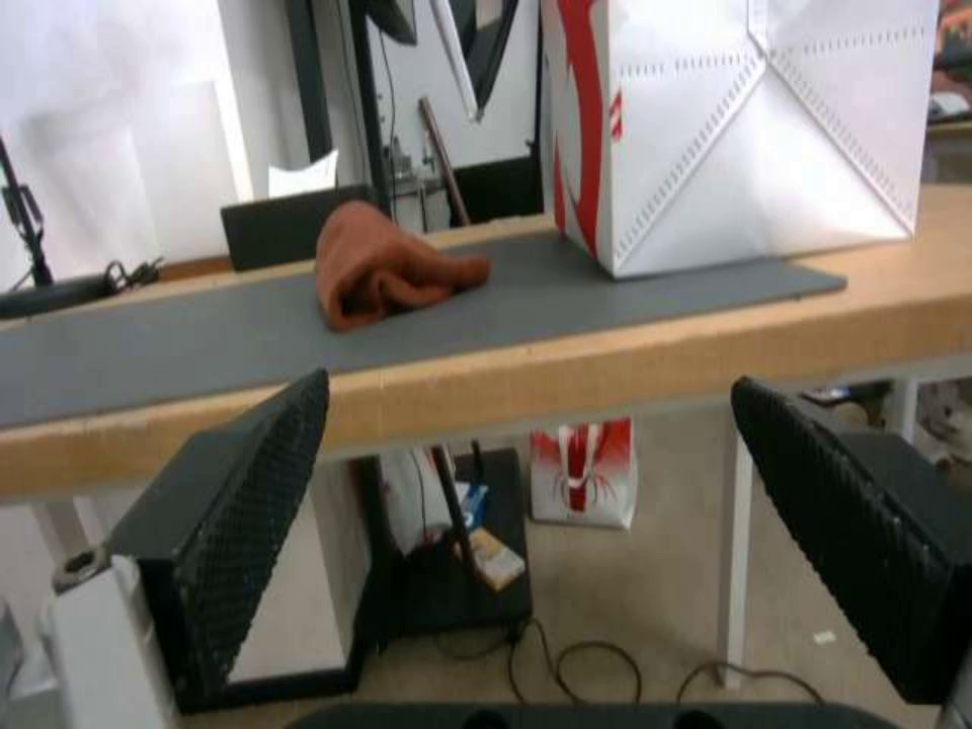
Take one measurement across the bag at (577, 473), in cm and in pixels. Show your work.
Actual size ≈ 29.9 cm
Edge pixels: (531, 473), (637, 473)
Apparent size = 637 - 531 = 106 px
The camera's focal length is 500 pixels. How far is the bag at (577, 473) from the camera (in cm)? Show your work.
Depth = focal length · actual size / apparent size = 500 · 29.9 / 106 = 141.0 cm
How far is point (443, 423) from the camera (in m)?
0.268
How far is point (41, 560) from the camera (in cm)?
103.5
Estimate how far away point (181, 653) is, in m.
0.068
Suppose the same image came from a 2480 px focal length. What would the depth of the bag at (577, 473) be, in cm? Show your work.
Depth = focal length · actual size / apparent size = 2480 · 29.9 / 106 = 699.5 cm
